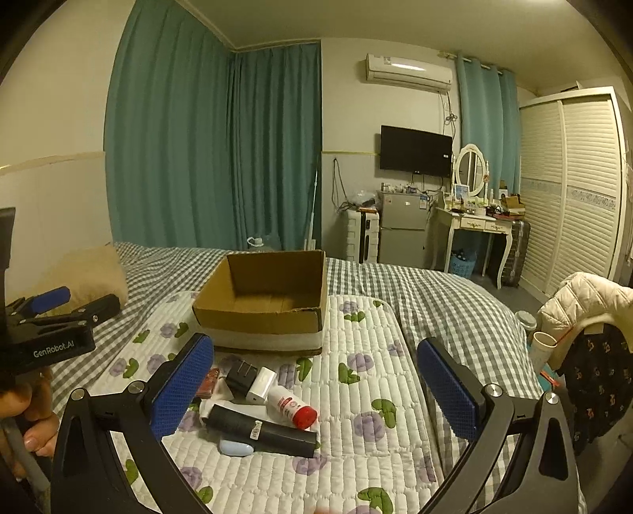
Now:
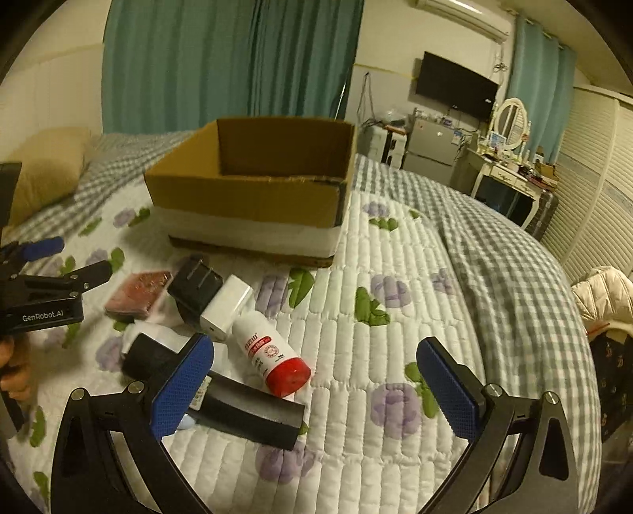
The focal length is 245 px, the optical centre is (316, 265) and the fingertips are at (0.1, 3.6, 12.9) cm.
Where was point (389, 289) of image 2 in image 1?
[359, 361]
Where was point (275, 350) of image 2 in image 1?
[295, 403]
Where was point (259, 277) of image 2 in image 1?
[278, 366]
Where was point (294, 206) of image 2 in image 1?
[293, 324]
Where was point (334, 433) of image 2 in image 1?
[335, 444]
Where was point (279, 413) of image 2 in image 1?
[302, 436]
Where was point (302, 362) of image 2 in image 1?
[311, 408]
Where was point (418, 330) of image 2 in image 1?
[379, 381]
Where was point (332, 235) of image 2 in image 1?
[318, 336]
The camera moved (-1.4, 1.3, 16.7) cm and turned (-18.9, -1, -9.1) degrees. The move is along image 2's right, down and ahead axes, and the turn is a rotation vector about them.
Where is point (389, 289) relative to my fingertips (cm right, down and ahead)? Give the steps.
In image 1: (359, 361)
Lens distortion: small
Corrected for the turn = (359, 361) rotated by (18.9, 1, 9.1) degrees = (352, 282)
Disparity in x = 352 - 389 = -37 px
Pixels from centre = 352 - 316 = 36 px
Depth = (focal length · move right - pixels from centre · move ahead) / disparity = (245 · (-1.4) - 36 · 16.7) / (-37) = (-343 - 601.2) / (-37) = -944.2 / (-37) = 25.5 cm
Right of the camera ≈ 7.9 cm
Down from the camera ≈ 2.6 cm
Offset = (right, down, depth) - fingertips = (7.9, 2.6, 25.5) - (0.1, 3.6, 12.9) = (7.8, -1.0, 12.6) cm
Would the fingertips close on that exact spot? no
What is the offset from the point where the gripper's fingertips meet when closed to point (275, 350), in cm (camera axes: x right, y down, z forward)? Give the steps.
In image 1: (295, 403)
Lens distortion: too large to triangulate
Depth ≈ 17.9 cm
Right of the camera ≈ -3.2 cm
Down from the camera ≈ 6.5 cm
Offset = (right, down, depth) - fingertips = (-3.2, 6.5, 17.9) - (0.1, 3.6, 12.9) = (-3.3, 2.9, 5.0) cm
Would the fingertips close on that exact spot? no
